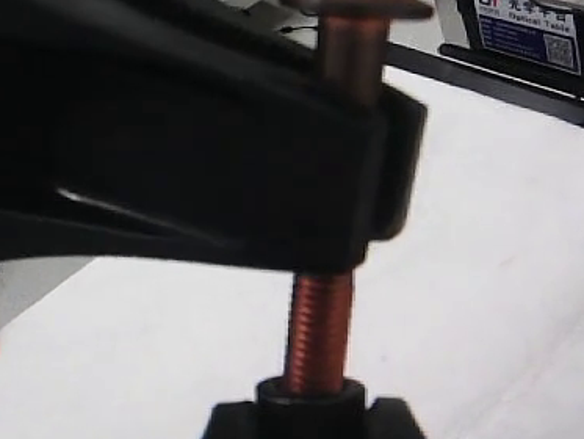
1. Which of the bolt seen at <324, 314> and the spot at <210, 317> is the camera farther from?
The spot at <210, 317>.
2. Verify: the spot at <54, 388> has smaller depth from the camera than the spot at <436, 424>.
No.
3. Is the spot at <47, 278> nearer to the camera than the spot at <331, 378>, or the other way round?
The spot at <331, 378>.
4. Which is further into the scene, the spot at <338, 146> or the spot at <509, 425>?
The spot at <509, 425>.
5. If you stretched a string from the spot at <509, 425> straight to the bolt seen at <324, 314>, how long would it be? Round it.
34 cm.
